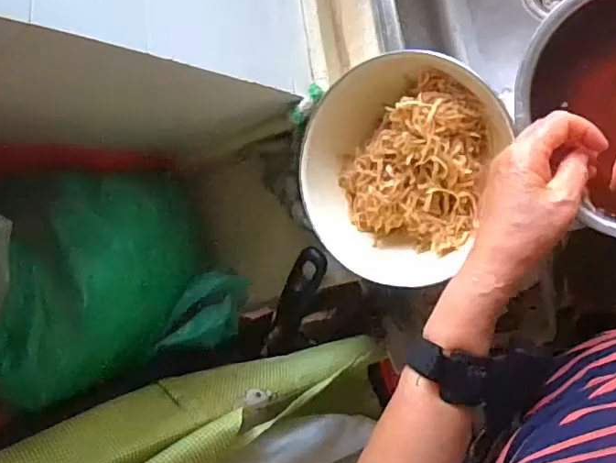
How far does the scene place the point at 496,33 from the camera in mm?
700

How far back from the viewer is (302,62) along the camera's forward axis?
1.790ft

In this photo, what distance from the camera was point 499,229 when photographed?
0.342m

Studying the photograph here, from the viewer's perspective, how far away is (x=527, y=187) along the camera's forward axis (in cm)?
33.5

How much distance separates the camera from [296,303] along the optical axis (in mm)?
617

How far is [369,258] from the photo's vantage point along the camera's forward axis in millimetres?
524

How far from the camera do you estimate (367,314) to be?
0.688 m

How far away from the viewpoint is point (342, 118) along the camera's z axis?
524 mm
